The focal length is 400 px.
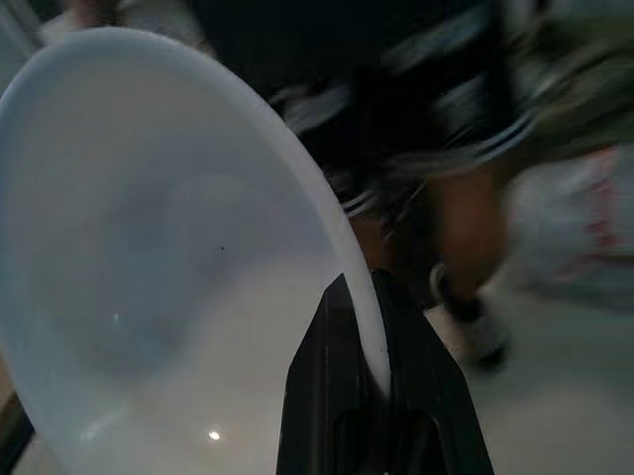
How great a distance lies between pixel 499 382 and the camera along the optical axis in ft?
2.770

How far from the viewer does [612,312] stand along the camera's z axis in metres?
0.861

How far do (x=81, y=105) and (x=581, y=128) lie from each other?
42.93 inches

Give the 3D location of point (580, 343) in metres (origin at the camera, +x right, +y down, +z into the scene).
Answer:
(0.556, 0.239, 0.850)

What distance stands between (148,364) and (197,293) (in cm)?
3.8

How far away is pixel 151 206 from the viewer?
0.435ft

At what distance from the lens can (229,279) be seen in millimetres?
129

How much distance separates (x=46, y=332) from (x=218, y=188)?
92 millimetres

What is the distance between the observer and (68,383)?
0.148m

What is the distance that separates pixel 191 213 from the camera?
0.127m

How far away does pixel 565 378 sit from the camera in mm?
824

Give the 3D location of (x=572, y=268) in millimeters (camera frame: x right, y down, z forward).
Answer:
(585, 86, 922)

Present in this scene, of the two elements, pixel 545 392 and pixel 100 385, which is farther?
pixel 545 392

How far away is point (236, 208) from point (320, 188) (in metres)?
0.054

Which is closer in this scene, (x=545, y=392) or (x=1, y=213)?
(x=1, y=213)

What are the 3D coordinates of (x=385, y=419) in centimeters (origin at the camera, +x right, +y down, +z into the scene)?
(1.1, 3.1, 6.6)

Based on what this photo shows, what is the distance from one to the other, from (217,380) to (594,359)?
94.4cm

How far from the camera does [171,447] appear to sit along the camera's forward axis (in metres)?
0.140

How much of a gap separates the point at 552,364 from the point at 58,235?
954 millimetres

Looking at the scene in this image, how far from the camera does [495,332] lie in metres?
0.864

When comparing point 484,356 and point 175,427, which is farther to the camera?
point 484,356
